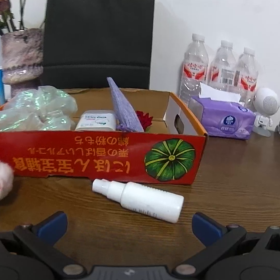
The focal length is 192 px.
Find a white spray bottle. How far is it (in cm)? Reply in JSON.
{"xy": [140, 196], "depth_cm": 18.5}
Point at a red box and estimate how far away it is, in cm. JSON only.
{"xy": [83, 160], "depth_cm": 21.7}
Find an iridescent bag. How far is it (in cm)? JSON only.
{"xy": [37, 111], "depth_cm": 24.2}
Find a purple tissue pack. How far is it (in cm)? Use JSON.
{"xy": [222, 118], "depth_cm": 35.1}
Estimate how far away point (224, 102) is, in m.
0.36
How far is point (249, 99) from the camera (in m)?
0.41
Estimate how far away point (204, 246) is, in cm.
16.5
